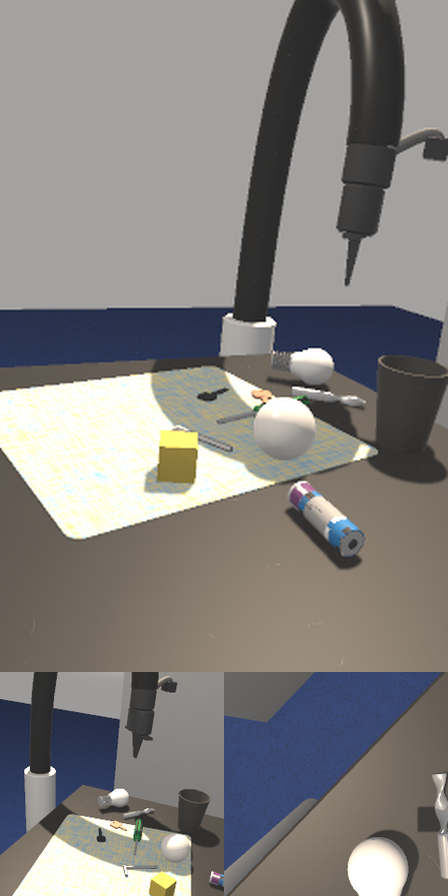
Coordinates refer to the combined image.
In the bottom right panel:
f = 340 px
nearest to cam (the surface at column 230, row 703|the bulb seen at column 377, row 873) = bulb seen at column 377, row 873
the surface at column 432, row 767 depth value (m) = 0.278
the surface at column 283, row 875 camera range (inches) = 12.0
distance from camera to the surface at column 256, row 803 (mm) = 1264
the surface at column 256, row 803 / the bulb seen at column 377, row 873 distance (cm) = 106.3
